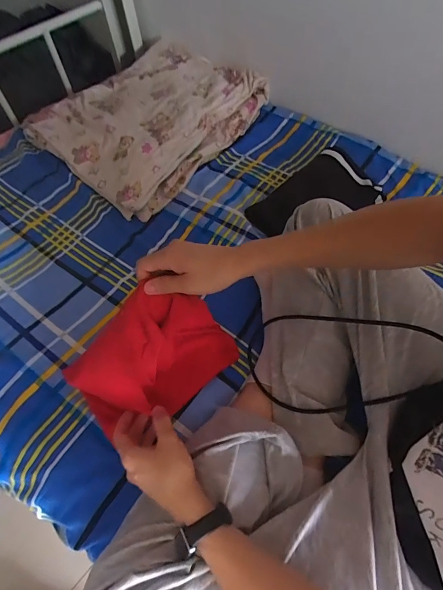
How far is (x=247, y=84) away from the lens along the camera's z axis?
35.87 inches

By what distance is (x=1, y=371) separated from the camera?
22.24 inches

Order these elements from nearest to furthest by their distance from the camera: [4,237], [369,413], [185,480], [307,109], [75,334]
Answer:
1. [185,480]
2. [369,413]
3. [75,334]
4. [4,237]
5. [307,109]

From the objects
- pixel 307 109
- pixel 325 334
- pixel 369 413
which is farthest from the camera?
pixel 307 109

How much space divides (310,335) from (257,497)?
0.219 m

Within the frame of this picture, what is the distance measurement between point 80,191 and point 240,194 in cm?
37.0

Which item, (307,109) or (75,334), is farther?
(307,109)

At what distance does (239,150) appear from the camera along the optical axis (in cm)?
87.4

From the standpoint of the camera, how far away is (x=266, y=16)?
26.06 inches

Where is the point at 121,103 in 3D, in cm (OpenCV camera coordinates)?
(-26.1, -49.9, 90.8)

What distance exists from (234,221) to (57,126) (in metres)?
0.518

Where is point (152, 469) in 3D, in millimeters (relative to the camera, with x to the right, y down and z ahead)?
(-77, 193, 385)

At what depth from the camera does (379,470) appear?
41.1 cm

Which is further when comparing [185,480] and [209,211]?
[209,211]

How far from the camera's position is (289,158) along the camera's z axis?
33.11 inches

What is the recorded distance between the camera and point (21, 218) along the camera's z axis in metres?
0.764

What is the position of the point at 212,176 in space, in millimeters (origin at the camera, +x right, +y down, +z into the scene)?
(-22, -283, 832)

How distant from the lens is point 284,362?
0.530 metres

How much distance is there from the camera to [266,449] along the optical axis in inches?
18.15

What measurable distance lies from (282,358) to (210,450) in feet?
0.565

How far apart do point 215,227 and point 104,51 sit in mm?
987

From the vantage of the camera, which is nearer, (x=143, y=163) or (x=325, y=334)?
(x=325, y=334)

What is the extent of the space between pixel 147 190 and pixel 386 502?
69.0 centimetres
